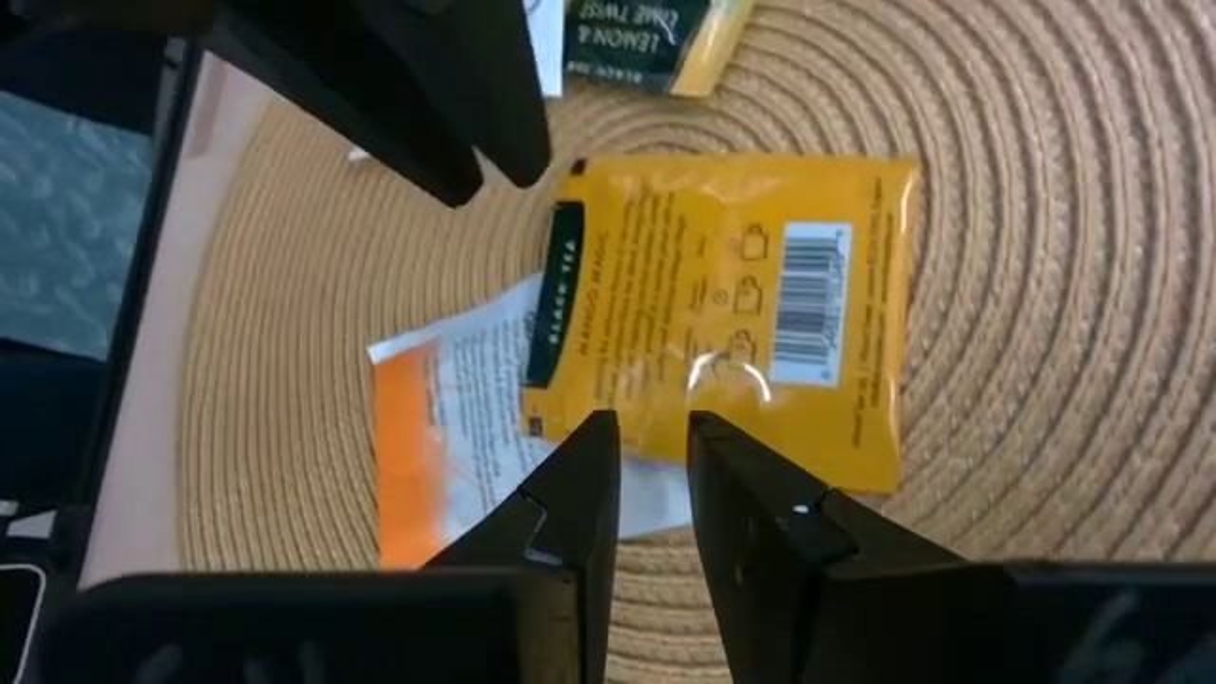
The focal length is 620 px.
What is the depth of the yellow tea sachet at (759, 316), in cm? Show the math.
Physical span ≈ 7.5 cm
Edge pixels: (540, 302), (902, 326)
Span in the image = √((902 − 540)² + (326 − 302)²) = 363 px
Depth = focal length × physical span ÷ span in the image = 620 × 7.5 ÷ 363 = 12.8 cm
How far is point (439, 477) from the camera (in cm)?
15.1
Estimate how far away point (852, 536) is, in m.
0.065
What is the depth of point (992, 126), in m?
0.112
